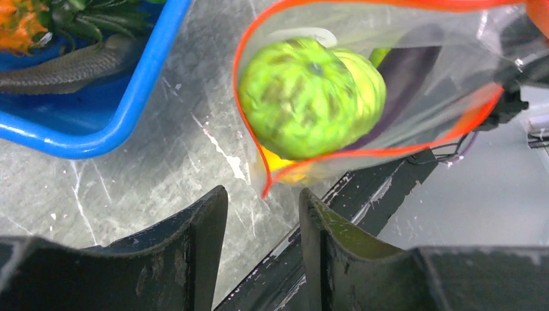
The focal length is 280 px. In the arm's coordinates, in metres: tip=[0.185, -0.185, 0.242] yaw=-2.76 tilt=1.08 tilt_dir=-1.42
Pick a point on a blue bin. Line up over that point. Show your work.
Blue bin: at (75, 126)
Going straight down, the gripper lands at: (198, 194)
Error right in the picture: about -0.141 m
Error up in the picture: about 0.074 m
Picture right, in the arm's axes = (cos(yaw), sin(yaw)) = (cos(-2.76), sin(-2.76)) = (-0.928, -0.372)
Picture up, in the arm's axes = (-sin(yaw), cos(yaw)) = (0.372, -0.928)
Move = error right * picture right + error up * picture up = -0.141 * (-0.928, -0.372) + 0.074 * (0.372, -0.928) = (0.158, -0.016) m
Target = tip + move = (0.185, -0.185) + (0.158, -0.016) = (0.343, -0.201) m
Length of the move = sqrt(0.158^2 + (-0.016)^2) = 0.159 m
Lined up already (within 0.02 m)? 0.159 >= 0.02, so no
